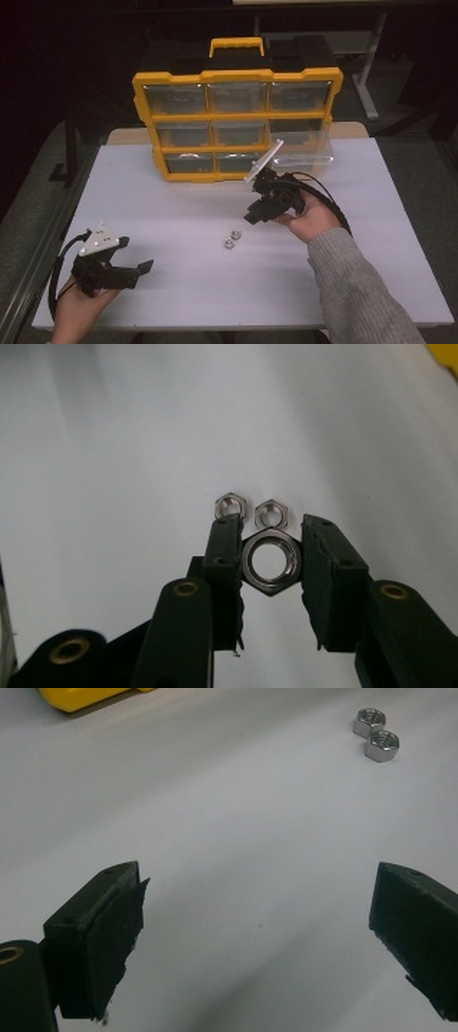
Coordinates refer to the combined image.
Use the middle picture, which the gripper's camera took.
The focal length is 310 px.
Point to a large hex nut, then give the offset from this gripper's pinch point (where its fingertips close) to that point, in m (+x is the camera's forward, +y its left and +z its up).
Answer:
(270, 561), offset (0.056, -0.009, -0.018)

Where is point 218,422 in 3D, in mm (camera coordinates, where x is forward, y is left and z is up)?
(234, 8, 70)

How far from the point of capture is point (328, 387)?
0.228 m

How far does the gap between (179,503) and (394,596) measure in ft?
0.568

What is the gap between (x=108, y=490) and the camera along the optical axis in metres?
0.233

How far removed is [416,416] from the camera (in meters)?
0.212

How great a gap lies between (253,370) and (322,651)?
0.206 meters

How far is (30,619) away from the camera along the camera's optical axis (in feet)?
0.706

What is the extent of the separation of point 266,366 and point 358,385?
0.071 m

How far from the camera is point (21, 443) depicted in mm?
255

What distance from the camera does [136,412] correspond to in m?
0.248

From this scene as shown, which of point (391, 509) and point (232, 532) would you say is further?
point (391, 509)

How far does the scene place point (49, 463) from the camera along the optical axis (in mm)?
247

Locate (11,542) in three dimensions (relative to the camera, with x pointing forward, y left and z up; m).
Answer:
(0.233, 0.159, -0.020)

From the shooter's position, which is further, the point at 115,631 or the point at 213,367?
the point at 213,367

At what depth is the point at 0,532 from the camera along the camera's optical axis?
0.776 ft

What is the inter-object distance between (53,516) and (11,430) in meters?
0.089

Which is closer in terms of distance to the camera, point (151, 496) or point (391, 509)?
point (391, 509)
